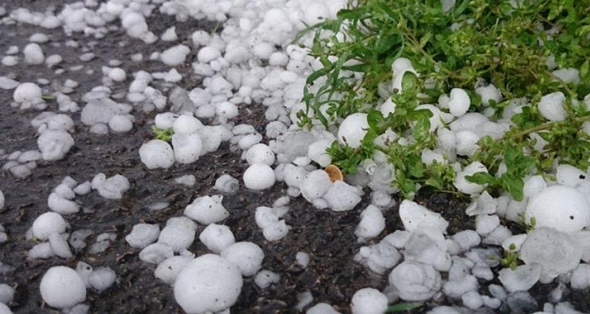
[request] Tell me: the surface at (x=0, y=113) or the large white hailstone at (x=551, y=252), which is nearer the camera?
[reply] That's the large white hailstone at (x=551, y=252).
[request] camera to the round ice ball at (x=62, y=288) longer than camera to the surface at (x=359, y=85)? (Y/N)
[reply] N
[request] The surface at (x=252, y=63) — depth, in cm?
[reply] 49.2 centimeters.
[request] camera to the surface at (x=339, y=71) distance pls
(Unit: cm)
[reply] 43.2 centimeters, roughly.
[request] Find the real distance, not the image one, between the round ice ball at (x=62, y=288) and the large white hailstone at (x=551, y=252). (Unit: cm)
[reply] They're about 17.0 centimeters apart.
